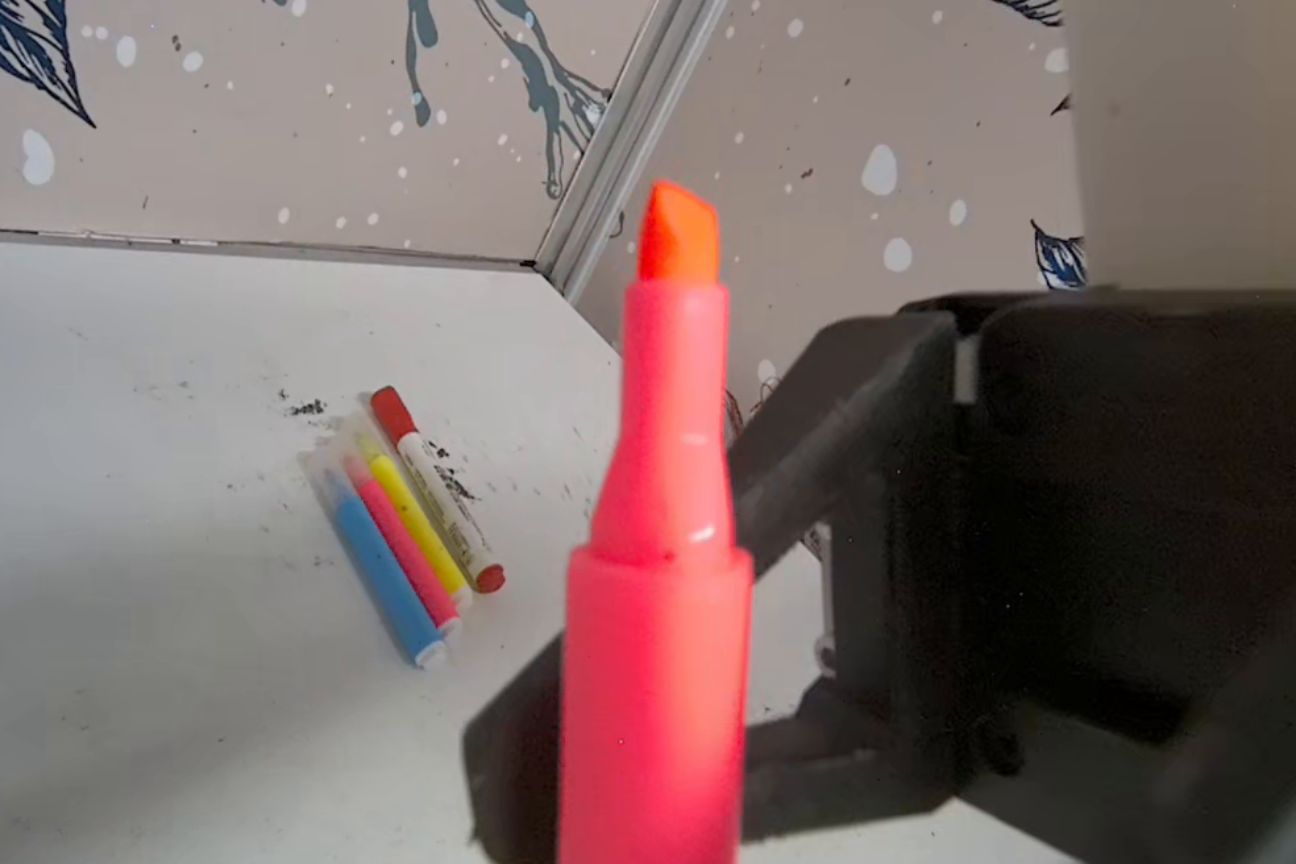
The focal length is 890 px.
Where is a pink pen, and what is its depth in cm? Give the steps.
Position in the image: (651, 786)
Edge pixels: (558, 760), (743, 770)
Apparent span = √((743 − 558)² + (770 − 760)²) = 185 px
Physical span ≈ 1.5 cm
Depth = focal length × physical span ÷ apparent span = 890 × 1.5 ÷ 185 = 7.2 cm
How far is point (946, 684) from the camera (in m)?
0.13
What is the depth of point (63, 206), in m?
0.53
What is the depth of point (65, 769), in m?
0.30
